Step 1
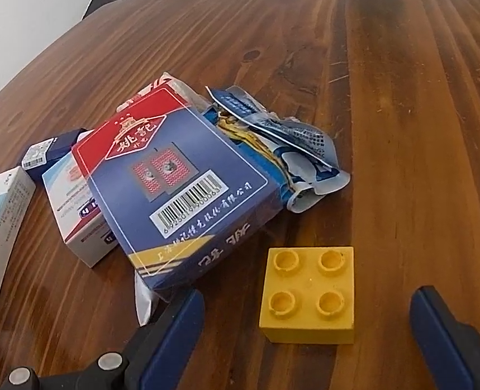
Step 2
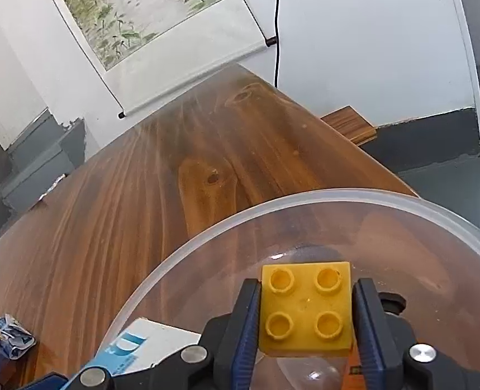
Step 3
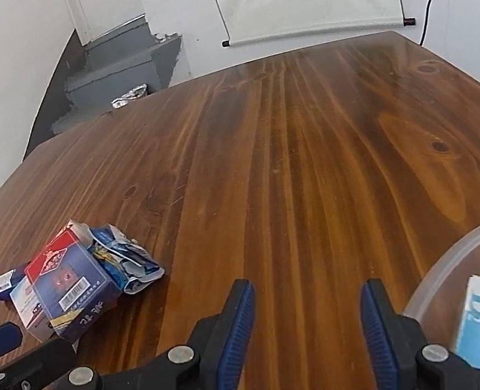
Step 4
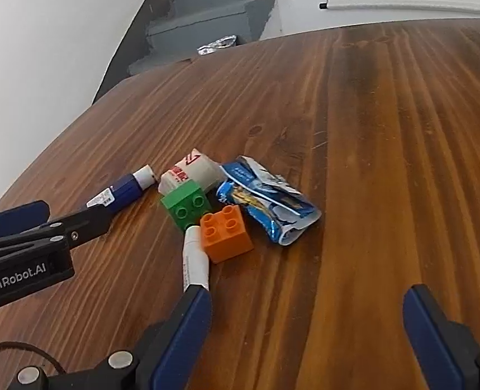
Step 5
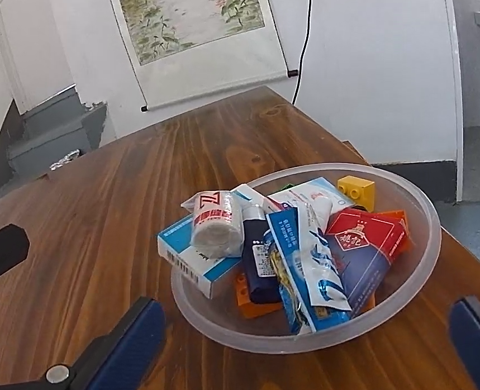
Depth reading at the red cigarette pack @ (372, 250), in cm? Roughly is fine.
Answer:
around 23cm
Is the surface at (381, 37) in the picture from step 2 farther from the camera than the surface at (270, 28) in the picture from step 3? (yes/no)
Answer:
no
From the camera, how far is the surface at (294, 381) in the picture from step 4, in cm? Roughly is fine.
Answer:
around 16cm
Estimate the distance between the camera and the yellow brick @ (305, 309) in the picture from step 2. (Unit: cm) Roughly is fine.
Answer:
around 10cm
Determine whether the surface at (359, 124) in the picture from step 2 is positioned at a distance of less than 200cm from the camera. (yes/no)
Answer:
yes
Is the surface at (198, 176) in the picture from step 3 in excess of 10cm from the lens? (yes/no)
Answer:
yes
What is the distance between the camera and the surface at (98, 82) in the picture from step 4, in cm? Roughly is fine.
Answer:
around 181cm
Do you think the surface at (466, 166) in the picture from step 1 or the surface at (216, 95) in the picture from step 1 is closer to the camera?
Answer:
the surface at (466, 166) in the picture from step 1
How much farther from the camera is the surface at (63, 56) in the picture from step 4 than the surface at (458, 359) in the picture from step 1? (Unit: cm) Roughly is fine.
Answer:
152cm
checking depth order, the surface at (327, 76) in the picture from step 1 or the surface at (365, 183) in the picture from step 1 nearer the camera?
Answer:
the surface at (365, 183) in the picture from step 1
